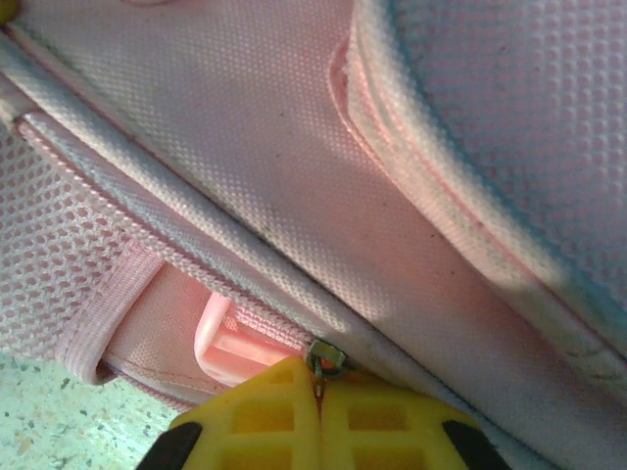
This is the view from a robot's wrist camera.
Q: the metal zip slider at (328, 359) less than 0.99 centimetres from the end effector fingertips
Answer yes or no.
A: No.
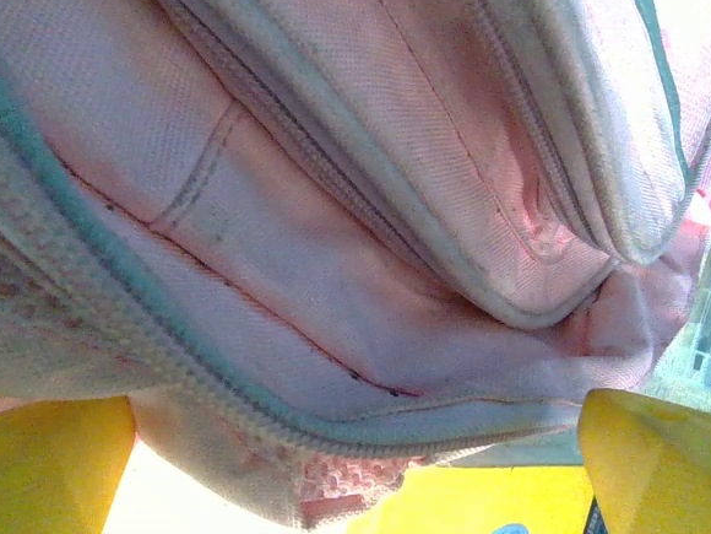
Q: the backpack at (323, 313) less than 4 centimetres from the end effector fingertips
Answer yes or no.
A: Yes.
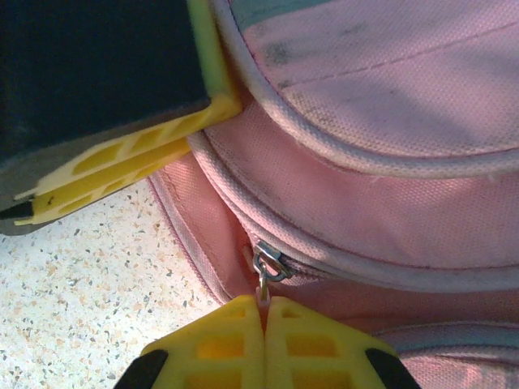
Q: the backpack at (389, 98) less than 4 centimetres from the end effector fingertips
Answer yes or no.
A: No.
